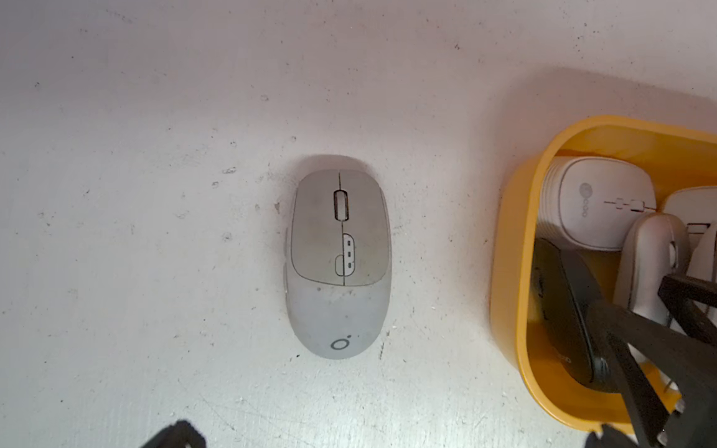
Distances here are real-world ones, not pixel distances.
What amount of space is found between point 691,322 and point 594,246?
2.61 inches

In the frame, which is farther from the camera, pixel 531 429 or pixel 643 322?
pixel 531 429

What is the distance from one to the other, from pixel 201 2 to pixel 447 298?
0.235 m

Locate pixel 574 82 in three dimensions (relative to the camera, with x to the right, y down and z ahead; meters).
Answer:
(0.157, -0.096, 0.290)

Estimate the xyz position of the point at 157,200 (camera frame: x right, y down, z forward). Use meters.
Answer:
(-0.119, -0.013, 0.260)

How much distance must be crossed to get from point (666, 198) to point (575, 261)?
11.3cm

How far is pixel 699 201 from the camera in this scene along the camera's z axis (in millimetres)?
275

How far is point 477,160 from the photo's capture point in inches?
11.08

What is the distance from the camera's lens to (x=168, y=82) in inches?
10.29

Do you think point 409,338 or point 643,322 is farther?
point 409,338

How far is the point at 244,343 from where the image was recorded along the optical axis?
26.5 centimetres

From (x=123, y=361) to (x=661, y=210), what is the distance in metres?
0.369

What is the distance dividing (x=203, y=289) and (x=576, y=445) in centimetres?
27.4

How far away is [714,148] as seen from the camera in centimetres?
23.3

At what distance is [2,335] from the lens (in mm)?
252

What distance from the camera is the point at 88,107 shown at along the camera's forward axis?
257mm

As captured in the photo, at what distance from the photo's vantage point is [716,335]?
0.205m

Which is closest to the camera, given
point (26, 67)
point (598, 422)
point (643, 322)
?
point (643, 322)

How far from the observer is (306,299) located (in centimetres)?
23.3

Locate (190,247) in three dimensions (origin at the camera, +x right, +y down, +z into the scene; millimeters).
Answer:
(-101, 13, 262)

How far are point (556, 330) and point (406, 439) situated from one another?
118 millimetres

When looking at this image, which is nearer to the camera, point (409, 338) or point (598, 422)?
point (598, 422)

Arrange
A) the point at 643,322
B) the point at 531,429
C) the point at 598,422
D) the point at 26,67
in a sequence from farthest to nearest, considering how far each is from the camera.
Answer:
the point at 531,429
the point at 26,67
the point at 598,422
the point at 643,322
